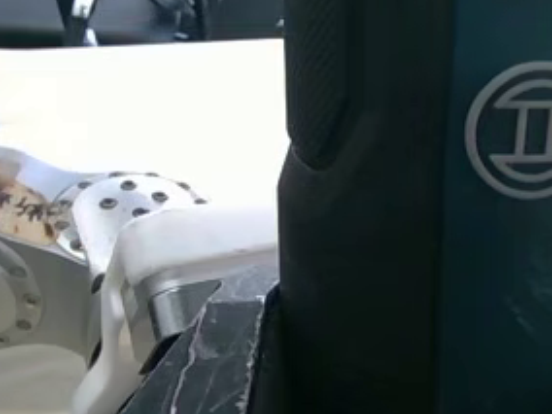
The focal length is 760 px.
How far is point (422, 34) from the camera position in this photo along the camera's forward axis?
6.0cm

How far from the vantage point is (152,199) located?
0.267m

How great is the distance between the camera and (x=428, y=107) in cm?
6.1

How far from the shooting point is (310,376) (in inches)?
3.06

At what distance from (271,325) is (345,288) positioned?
1.1cm

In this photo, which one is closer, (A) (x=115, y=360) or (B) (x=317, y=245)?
(B) (x=317, y=245)

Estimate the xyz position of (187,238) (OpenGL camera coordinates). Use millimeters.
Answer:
(-17, -6, -158)

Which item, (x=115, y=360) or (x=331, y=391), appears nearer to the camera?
(x=331, y=391)

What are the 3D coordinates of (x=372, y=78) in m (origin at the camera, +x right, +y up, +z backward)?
(0.008, 0.011, -0.063)

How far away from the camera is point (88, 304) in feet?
0.845

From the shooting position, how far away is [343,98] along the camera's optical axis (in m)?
0.065

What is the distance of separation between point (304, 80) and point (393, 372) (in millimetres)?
28

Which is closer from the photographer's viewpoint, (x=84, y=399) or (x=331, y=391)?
(x=331, y=391)

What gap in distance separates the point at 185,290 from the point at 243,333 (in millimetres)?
77

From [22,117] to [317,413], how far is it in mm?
485

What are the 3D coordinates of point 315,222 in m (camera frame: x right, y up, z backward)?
(0.004, -0.001, -0.070)

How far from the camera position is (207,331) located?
0.075m

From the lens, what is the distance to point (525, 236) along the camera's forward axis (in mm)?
63

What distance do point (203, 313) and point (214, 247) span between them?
0.077 meters

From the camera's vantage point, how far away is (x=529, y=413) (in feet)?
0.227
